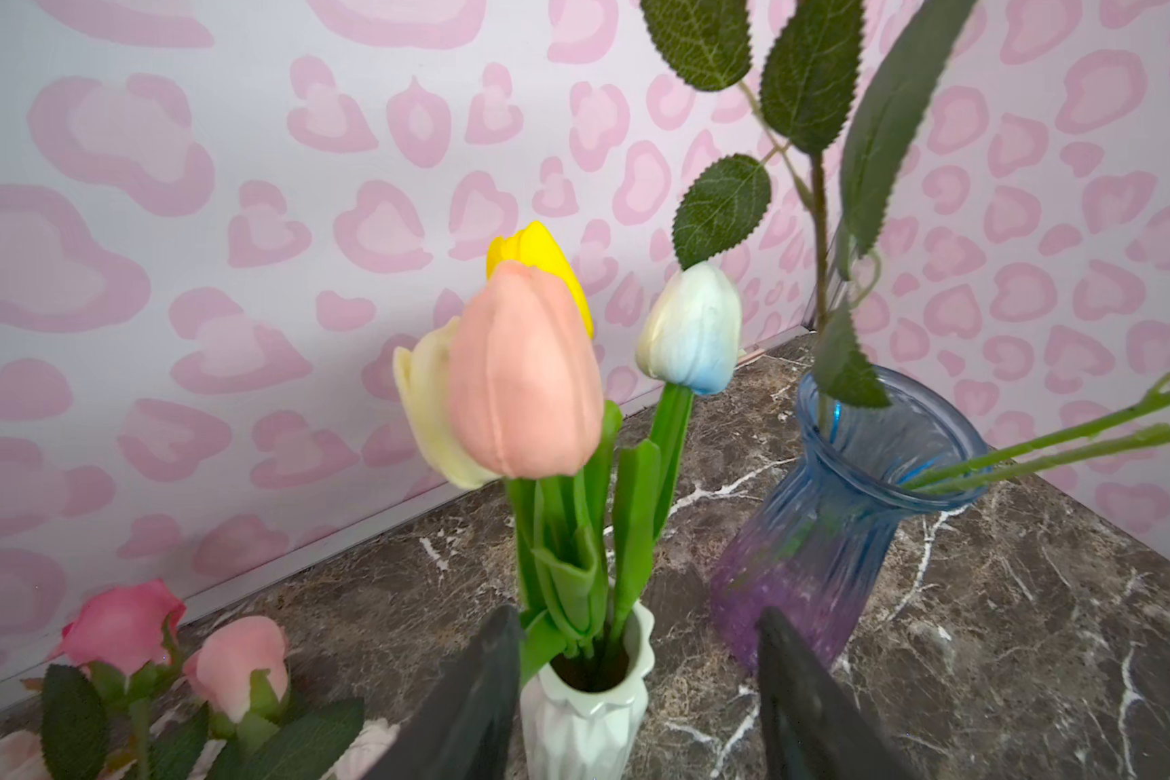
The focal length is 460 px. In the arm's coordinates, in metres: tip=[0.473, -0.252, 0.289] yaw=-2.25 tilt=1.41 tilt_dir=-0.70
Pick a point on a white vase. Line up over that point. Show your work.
White vase: at (585, 713)
Where the gripper would land: below the picture
Offset right in the picture ~ -0.008 m
Offset up in the picture ~ 0.019 m
Picture right, in the arm's axes = (cos(yaw), sin(yaw)) = (cos(-2.25), sin(-2.25)) = (-0.628, -0.778)
Picture up, in the arm's axes = (-sin(yaw), cos(yaw)) = (0.778, -0.628)
Move = offset right * picture right + offset up * picture up = -0.008 * (-0.628, -0.778) + 0.019 * (0.778, -0.628) = (0.020, -0.006) m
Goal = tip + move = (0.473, -0.252) + (0.020, -0.006) = (0.493, -0.258) m
Length of the move = sqrt(0.020**2 + (-0.006)**2) = 0.021 m
Lined up already (within 0.02 m)? 0.021 >= 0.02, so no
